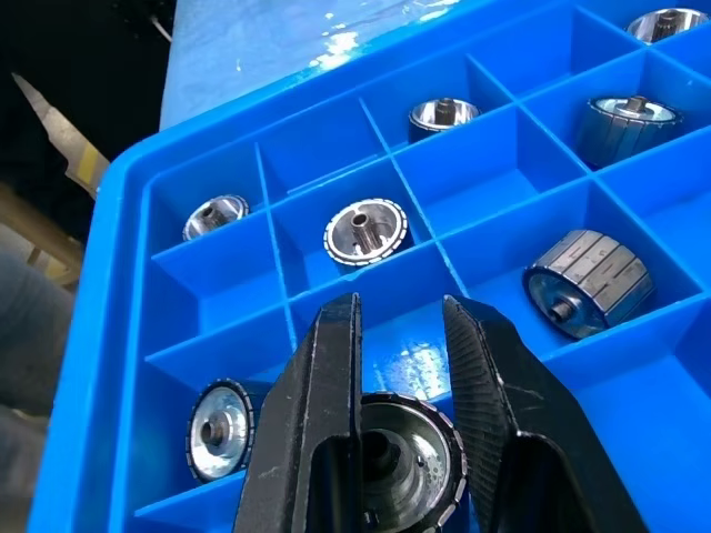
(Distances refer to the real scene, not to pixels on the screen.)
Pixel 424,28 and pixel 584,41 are seven centimetres apart.
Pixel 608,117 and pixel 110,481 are twenty centimetres apart.
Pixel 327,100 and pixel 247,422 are fourteen centimetres apart.
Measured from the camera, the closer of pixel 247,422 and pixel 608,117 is pixel 247,422.
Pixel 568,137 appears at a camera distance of eighteen centimetres.
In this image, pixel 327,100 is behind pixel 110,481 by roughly eight centimetres.
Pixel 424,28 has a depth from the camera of eighteen centimetres.
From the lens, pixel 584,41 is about nineteen centimetres away.
